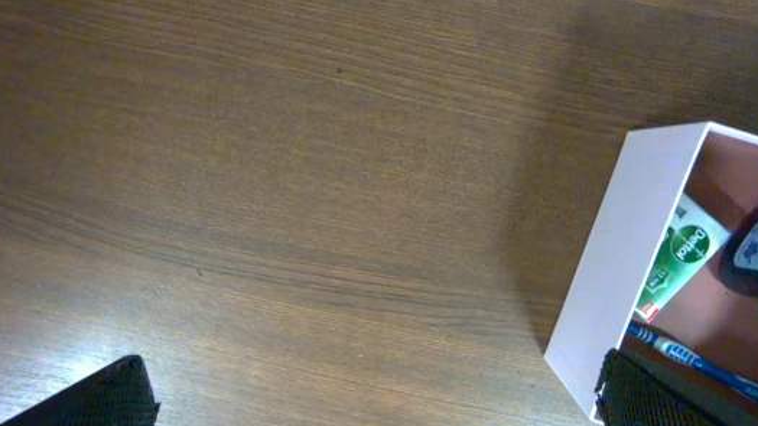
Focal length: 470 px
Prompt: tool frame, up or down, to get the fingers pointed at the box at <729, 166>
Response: Down

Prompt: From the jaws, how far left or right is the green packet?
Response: Right by 22.4 centimeters

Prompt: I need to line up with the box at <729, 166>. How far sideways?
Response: Right by 26.2 centimeters

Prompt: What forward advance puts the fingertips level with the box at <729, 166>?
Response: 26.1 centimeters

